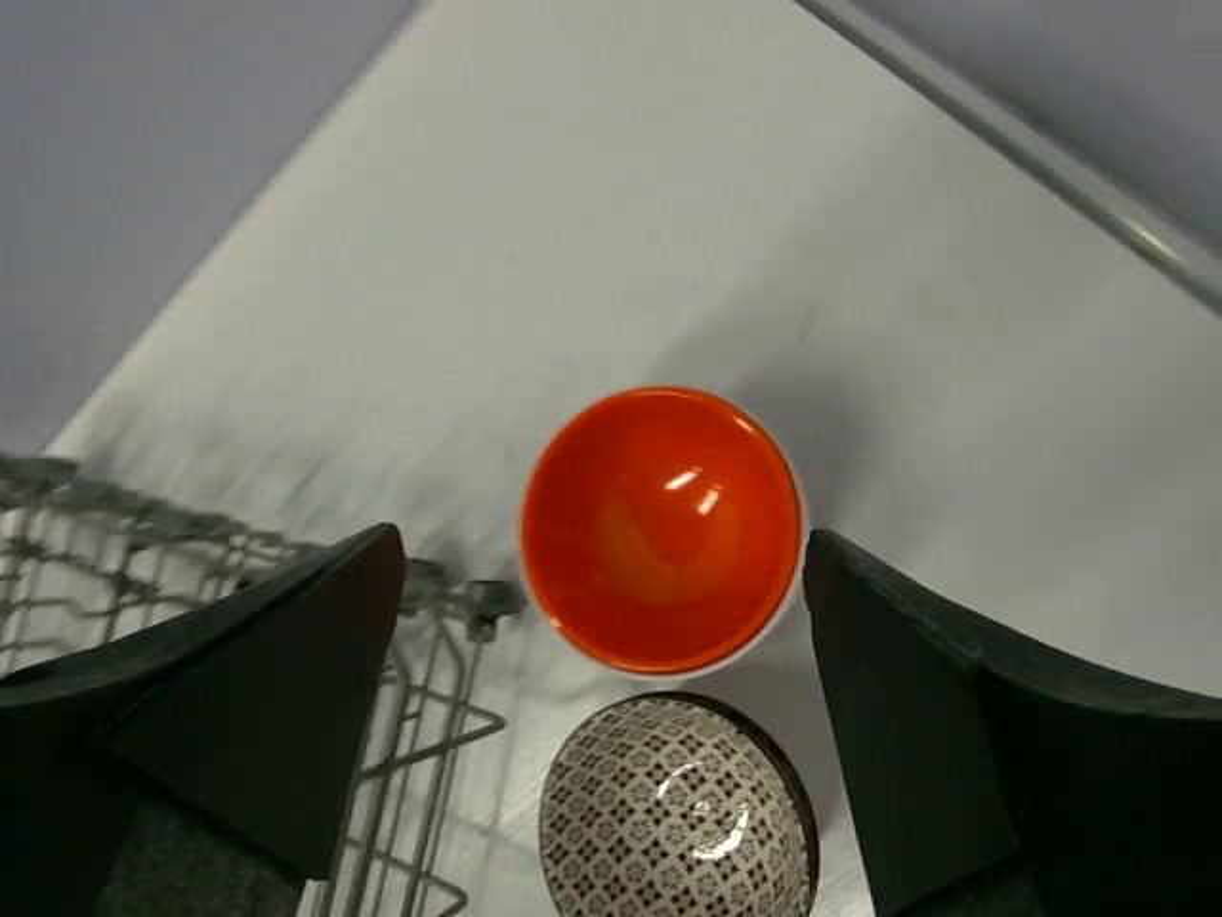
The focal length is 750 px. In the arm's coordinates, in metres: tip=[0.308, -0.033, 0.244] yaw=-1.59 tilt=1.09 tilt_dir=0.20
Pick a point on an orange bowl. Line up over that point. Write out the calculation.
Orange bowl: pixel (659, 533)
Where the gripper would land: (770, 565)
Gap right in the image ≈ -0.052 m
Gap up in the image ≈ 0.014 m
Image right, in the arm's axes = (cos(yaw), sin(yaw)) = (cos(-1.59), sin(-1.59)) = (-0.019, -1.000)
Image up, in the arm's axes = (-sin(yaw), cos(yaw)) = (1.000, -0.019)
Move = gap right * image right + gap up * image up = -0.052 * (-0.019, -1.000) + 0.014 * (1.000, -0.019) = (0.015, 0.052) m
New position = tip + move = (0.308, -0.033) + (0.015, 0.052) = (0.323, 0.019) m
Length of the move = sqrt(0.015^2 + 0.052^2) = 0.054 m
Lined up already (within 0.02 m)? 0.054 >= 0.02, so no
